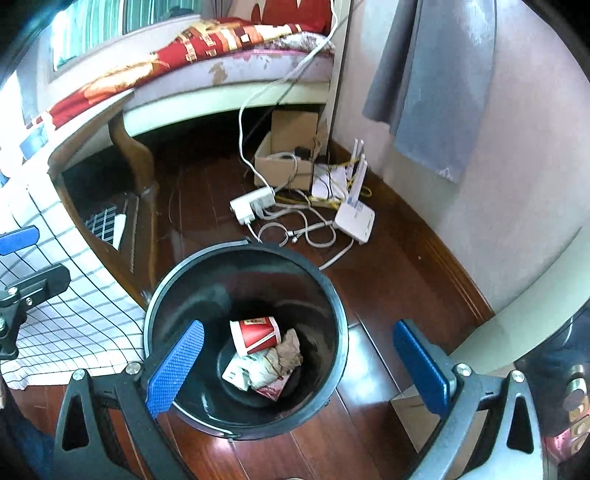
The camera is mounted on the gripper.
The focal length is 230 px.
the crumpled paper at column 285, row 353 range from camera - 38 cm
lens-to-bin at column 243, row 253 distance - 30 cm
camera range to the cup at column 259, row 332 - 37 cm
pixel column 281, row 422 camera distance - 17 cm
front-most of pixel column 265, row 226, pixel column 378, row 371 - Pixel column 378, row 371
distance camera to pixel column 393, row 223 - 70 cm
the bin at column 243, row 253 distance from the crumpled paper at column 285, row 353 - 20 cm
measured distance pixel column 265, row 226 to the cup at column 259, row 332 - 35 cm
